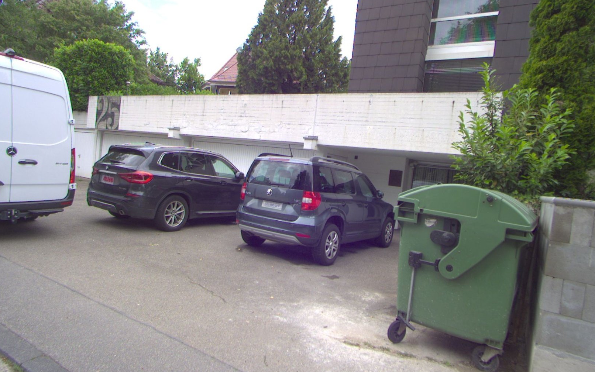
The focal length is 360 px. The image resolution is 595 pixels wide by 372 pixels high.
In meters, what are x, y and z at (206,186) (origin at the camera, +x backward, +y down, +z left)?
(-7.78, 0.00, 1.95)

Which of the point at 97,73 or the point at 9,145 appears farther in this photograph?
the point at 97,73

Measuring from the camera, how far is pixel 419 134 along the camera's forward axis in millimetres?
8495

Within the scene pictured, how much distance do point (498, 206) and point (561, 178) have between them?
223 centimetres

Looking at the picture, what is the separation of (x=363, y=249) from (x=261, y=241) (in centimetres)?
220

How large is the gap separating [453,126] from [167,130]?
30.8ft

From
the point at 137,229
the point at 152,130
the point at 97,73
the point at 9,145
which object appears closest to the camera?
the point at 9,145

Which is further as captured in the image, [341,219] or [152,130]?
[152,130]

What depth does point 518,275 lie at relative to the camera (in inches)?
112

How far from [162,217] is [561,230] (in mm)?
6108

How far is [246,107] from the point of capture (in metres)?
11.1

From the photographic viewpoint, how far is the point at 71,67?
52.2 ft

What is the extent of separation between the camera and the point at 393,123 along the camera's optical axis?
878cm

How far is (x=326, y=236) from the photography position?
568 centimetres

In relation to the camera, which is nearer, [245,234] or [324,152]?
[245,234]

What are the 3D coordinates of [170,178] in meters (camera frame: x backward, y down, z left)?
(-6.99, -0.15, 2.45)

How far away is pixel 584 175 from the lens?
4161 mm

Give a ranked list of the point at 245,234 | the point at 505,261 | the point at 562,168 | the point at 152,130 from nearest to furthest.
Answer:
the point at 505,261, the point at 562,168, the point at 245,234, the point at 152,130

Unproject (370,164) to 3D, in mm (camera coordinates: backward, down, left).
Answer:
(-11436, -645, -2265)

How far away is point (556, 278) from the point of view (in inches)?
105

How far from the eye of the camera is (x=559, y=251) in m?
2.67

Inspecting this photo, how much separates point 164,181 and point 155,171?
24cm

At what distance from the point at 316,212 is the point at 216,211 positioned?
3.40 meters
